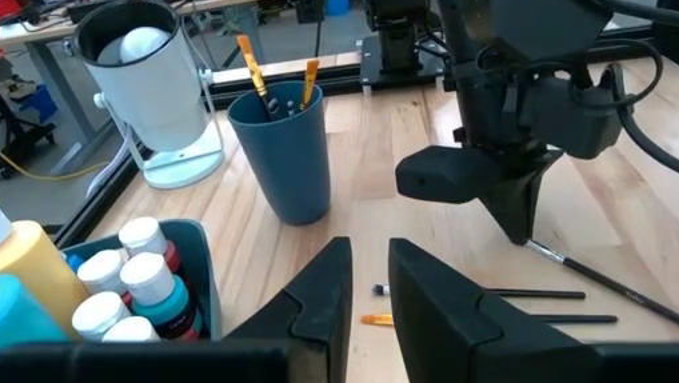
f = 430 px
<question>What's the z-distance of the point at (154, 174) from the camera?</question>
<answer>approx. 540 mm</answer>
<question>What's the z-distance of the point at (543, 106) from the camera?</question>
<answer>approx. 279 mm</answer>
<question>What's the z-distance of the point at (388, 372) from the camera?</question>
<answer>approx. 292 mm</answer>
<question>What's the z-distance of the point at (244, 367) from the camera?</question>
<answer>approx. 35 mm</answer>
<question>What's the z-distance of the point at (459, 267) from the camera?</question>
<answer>approx. 355 mm</answer>
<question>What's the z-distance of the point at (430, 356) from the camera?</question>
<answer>approx. 75 mm</answer>
